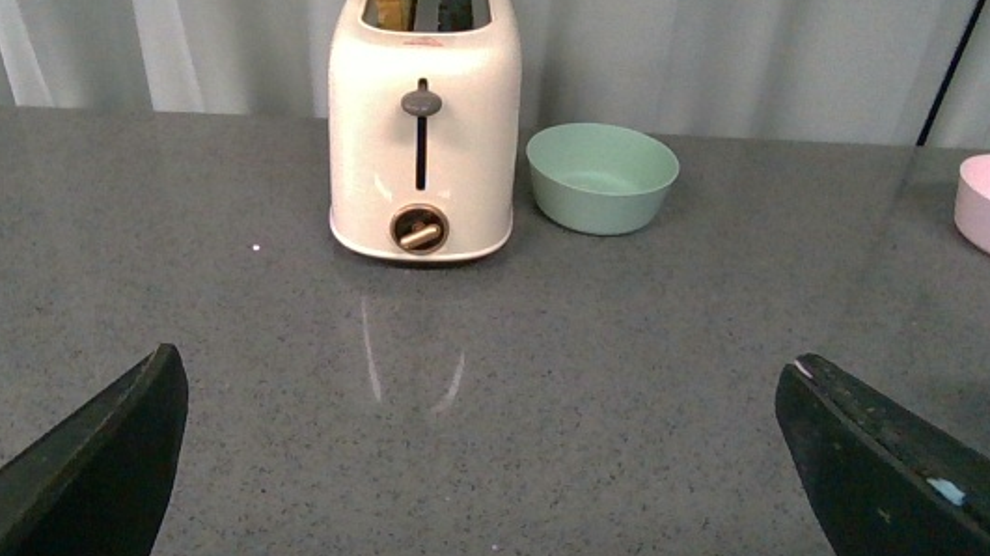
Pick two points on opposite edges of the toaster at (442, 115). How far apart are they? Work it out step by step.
Physical size ≈ 12.3 cm
Endpoints: (329, 115), (517, 115)
Size in pixels = 517 - 329 = 188 px
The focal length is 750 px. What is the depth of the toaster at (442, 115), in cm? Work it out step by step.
Distance = focal length · physical size / size in pixels = 750 · 12.3 / 188 = 49.1 cm
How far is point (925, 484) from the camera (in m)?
0.07
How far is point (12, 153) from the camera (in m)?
0.70
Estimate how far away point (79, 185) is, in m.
0.65
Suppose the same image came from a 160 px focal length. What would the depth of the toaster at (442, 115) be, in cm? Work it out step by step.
Distance = focal length · physical size / size in pixels = 160 · 12.3 / 188 = 10.5 cm
